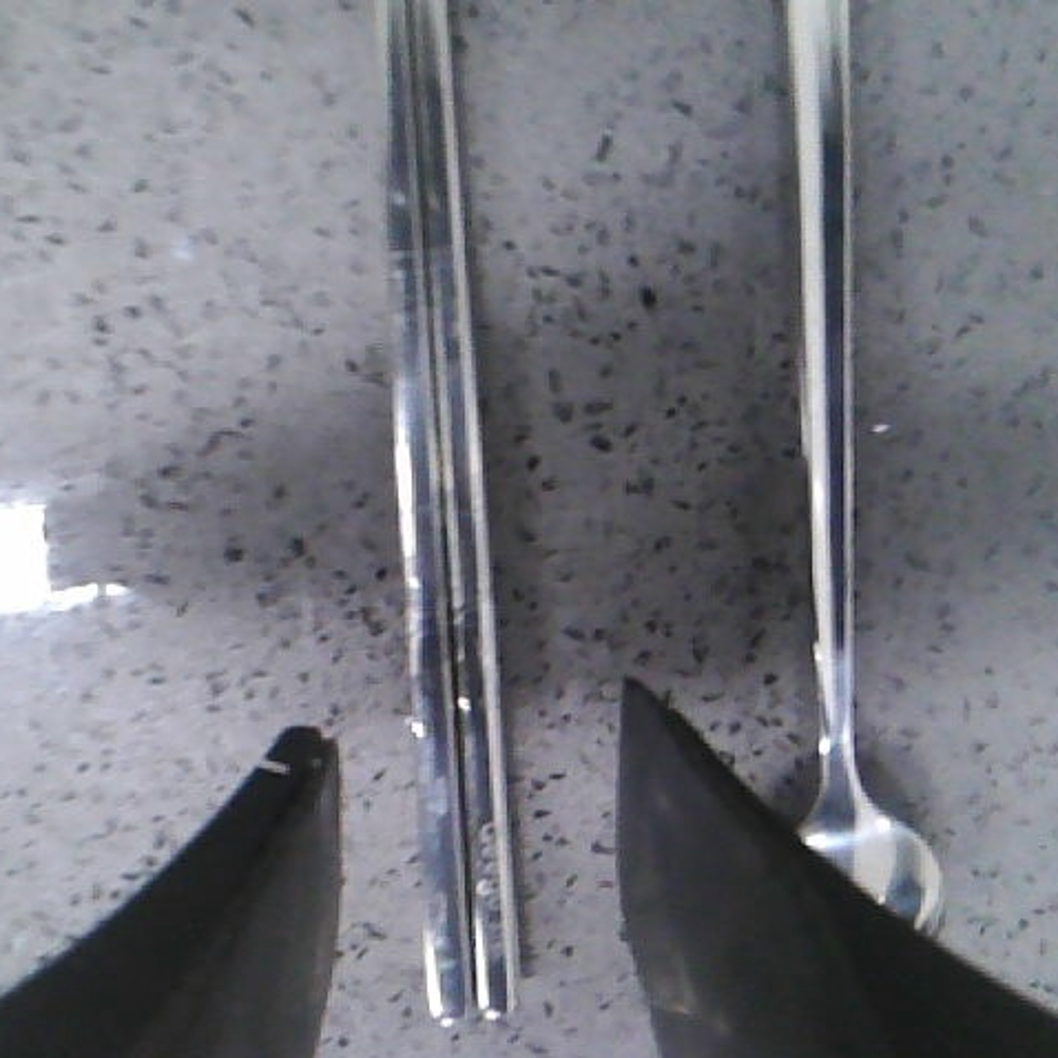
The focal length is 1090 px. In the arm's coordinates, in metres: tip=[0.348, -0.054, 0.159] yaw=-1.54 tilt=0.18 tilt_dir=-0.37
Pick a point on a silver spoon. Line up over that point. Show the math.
Silver spoon: at (831, 488)
Where the gripper would land: (468, 670)
Gap right in the picture ≈ 0.053 m
Gap up in the picture ≈ 0.024 m
Picture right, in the arm's axes = (cos(yaw), sin(yaw)) = (cos(-1.54), sin(-1.54)) = (0.031, -1.000)
Picture up, in the arm's axes = (-sin(yaw), cos(yaw)) = (1.000, 0.031)
Move = gap right × picture right + gap up × picture up = 0.053 × (0.031, -1.000) + 0.024 × (1.000, 0.031) = (0.026, -0.052) m
New position = tip + move = (0.348, -0.054) + (0.026, -0.052) = (0.374, -0.106) m
Distance to move = √(0.026² + (-0.052)²) = 0.058 m
Lined up before moving (within 0.02 m)? 0.058 ≥ 0.02, so no
